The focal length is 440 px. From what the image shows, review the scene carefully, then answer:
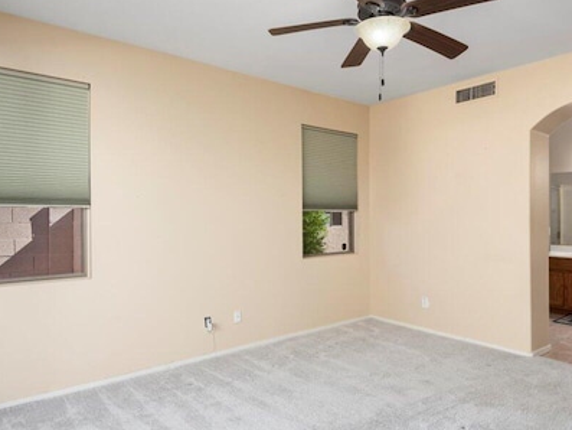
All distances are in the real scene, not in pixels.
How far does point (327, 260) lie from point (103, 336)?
2.49 metres

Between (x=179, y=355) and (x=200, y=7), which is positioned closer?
(x=200, y=7)

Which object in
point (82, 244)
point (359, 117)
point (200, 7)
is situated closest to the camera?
point (200, 7)

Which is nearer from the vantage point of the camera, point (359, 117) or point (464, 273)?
point (464, 273)

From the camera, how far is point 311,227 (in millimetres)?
5418

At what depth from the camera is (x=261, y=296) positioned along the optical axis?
4663 mm

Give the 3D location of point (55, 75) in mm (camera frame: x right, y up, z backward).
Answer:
(-1704, 1044, -3587)

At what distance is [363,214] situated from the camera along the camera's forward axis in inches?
221

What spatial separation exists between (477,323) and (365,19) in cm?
334

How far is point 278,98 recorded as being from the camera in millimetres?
4808

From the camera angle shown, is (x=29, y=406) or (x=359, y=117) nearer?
(x=29, y=406)

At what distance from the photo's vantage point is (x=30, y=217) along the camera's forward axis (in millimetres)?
4498

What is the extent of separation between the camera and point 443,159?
4.75 metres

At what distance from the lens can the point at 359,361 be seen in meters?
4.00

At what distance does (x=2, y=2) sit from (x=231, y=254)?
2571 millimetres

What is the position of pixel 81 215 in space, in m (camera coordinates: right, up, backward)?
(-1.62, -0.01, -3.81)

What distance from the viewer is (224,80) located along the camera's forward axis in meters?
4.43

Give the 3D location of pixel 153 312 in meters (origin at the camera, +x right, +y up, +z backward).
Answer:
(-1.12, -0.84, -4.00)

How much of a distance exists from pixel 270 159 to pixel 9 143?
2222 millimetres

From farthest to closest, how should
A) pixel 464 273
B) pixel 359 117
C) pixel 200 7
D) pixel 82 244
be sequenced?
1. pixel 359 117
2. pixel 464 273
3. pixel 82 244
4. pixel 200 7

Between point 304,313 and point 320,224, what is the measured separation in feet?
3.70

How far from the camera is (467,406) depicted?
2949 millimetres

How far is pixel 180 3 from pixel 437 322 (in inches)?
155
